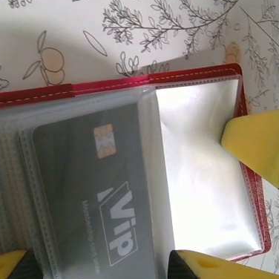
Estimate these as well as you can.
Distance from the claw tips to the dark grey credit card at pixel [95, 194] is estimated at 2.2cm.
